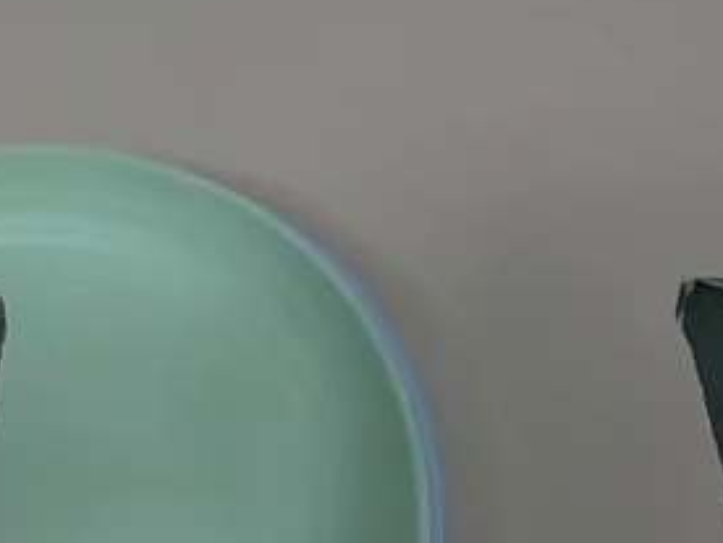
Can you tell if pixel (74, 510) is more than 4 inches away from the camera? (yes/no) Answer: Yes.
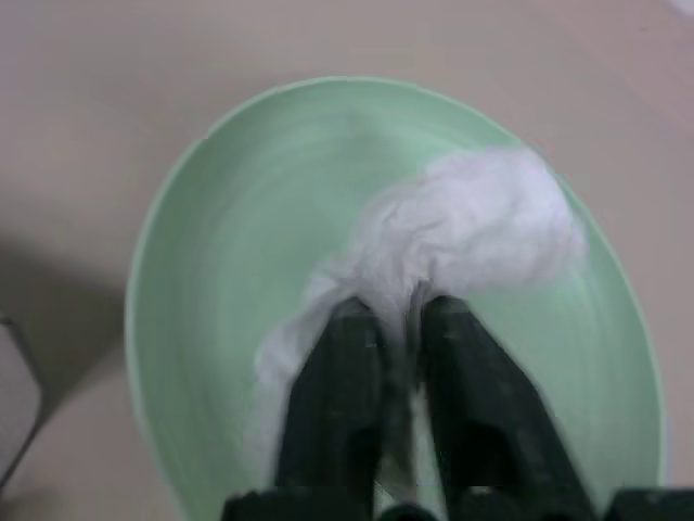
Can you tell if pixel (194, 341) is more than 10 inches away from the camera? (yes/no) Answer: No.
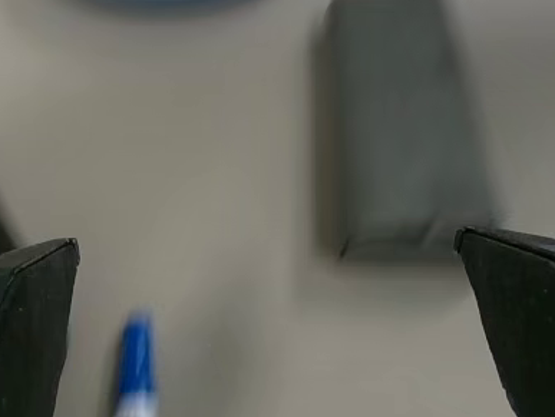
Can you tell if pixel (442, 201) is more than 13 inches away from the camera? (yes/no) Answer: No.
